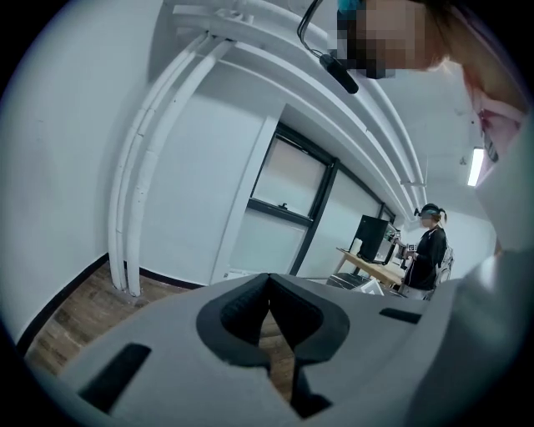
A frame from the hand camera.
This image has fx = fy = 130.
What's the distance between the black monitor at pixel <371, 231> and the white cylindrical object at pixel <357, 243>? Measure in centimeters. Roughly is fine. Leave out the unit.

22

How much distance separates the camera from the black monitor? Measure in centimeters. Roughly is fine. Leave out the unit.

117

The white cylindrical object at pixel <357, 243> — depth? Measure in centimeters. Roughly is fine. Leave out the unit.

121

